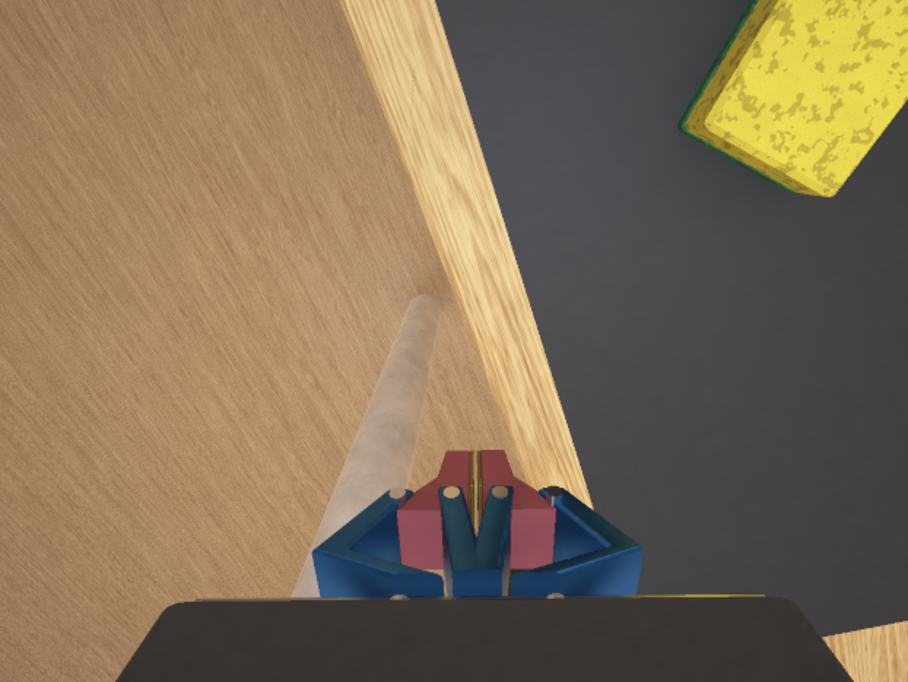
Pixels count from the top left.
The sponge lies roughly 17 cm from the fingertips.
The approach-axis offset between the TCP and point x=578, y=295 is 7 cm.
The remaining forward travel before the fingers are even with point x=513, y=352 is 7 cm.
Point x=578, y=295 is positioned to the gripper's right.
Relative to the jaws, the side-to-side position of point x=513, y=352 is 2 cm to the right.
Laterally, point x=543, y=460 lies away from the gripper tips by 4 cm to the right.
